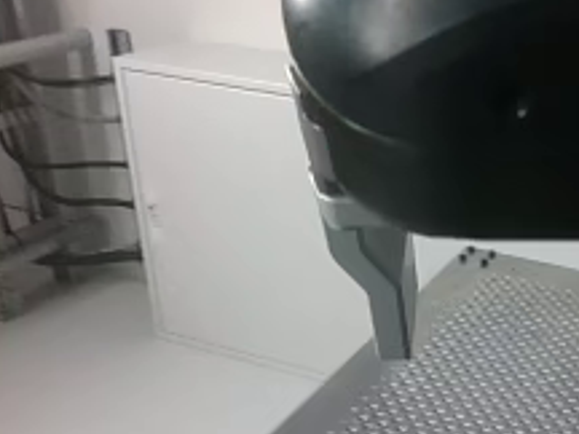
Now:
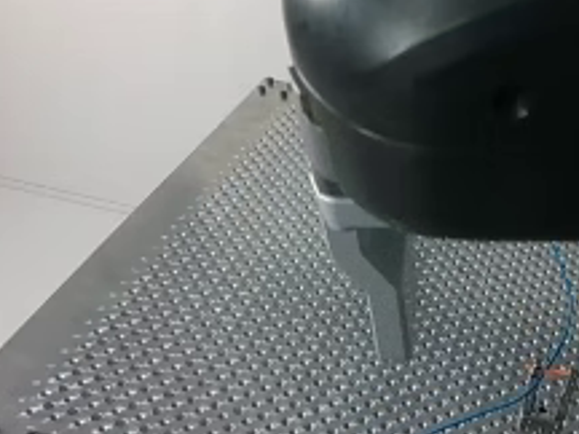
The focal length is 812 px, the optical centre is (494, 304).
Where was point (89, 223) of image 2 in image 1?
[286, 390]
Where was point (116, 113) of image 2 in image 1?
[321, 285]
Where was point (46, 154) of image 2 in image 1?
[255, 323]
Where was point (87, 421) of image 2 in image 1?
out of view
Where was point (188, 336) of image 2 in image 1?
out of view
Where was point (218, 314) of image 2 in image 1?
out of view
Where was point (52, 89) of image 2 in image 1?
[266, 263]
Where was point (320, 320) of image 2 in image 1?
out of view
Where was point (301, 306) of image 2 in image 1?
out of view
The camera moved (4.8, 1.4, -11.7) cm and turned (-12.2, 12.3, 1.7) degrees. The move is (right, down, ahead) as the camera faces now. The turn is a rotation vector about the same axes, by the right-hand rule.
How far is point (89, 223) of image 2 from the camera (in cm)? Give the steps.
Match in image 1: (286, 390)
Lens distortion: small
Corrected for the turn = (286, 390) rotated by (12.2, -12.3, -1.7) degrees = (86, 225)
Disparity in x = 86 - 89 = -3 px, too small to triangulate
Depth ≈ 192.1 cm
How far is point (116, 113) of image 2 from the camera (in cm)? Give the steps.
Match in image 1: (321, 285)
Lens distortion: small
Corrected for the turn = (321, 285) rotated by (12.2, -12.3, -1.7) degrees = (115, 108)
Disparity in y = 108 - 113 = -5 px, too small to triangulate
Depth ≈ 179.7 cm
